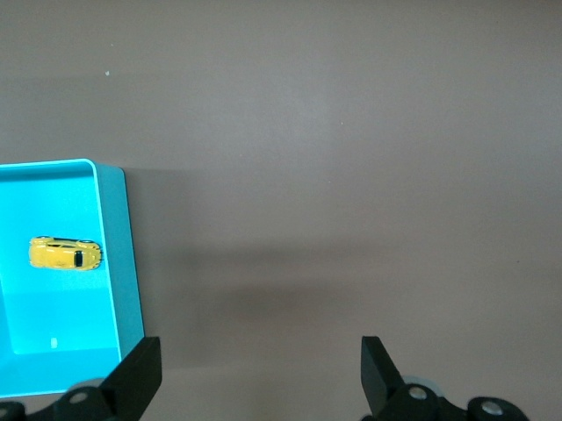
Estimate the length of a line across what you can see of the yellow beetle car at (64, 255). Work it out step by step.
True size ≈ 4.8 cm
Edges: (64, 268), (66, 238)
Size in the image = sqrt((66 - 64)^2 + (268 - 238)^2) = 30 px
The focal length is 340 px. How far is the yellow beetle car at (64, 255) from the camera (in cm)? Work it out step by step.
Depth = focal length * true size / size in the image = 340 * 4.8 / 30 = 54.4 cm
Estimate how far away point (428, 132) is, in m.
0.54
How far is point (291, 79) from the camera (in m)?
0.52
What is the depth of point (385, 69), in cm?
52.4
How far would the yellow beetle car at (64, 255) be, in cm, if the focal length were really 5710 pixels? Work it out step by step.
Depth = focal length * true size / size in the image = 5710 * 4.8 / 30 = 913.6 cm
